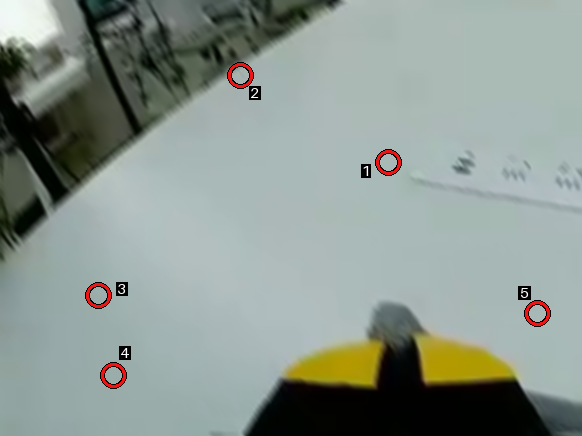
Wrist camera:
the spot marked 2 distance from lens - 66.4 cm
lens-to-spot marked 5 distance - 19.5 cm
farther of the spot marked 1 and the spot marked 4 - the spot marked 1
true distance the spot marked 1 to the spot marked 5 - 19.0 cm
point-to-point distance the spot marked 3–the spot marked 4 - 9.7 cm
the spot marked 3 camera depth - 35.2 cm
